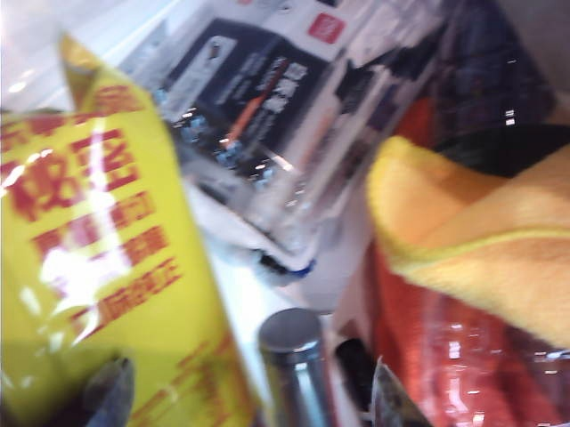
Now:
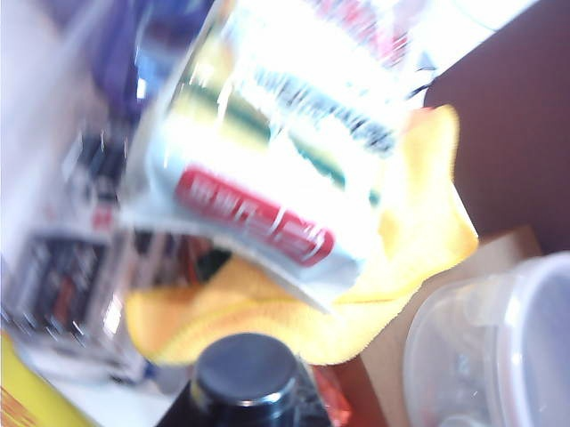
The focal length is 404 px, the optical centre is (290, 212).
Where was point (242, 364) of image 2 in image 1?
moved
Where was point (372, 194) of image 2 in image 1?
out of view
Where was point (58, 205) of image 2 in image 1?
out of view
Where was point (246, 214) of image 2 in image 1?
out of view
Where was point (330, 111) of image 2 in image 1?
out of view
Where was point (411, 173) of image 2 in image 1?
out of view
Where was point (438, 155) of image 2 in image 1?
out of view
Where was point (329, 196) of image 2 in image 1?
out of view
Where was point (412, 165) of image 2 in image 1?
out of view
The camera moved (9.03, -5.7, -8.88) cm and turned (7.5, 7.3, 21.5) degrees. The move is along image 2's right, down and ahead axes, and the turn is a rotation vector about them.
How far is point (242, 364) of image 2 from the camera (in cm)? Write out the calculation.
Same point in image 1: it moved, so can't triangulate
Depth by eye ≈ 8.1 cm
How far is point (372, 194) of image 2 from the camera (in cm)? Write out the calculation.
Same point in image 1: out of view, so can't triangulate
Depth by eye ≈ 18.4 cm
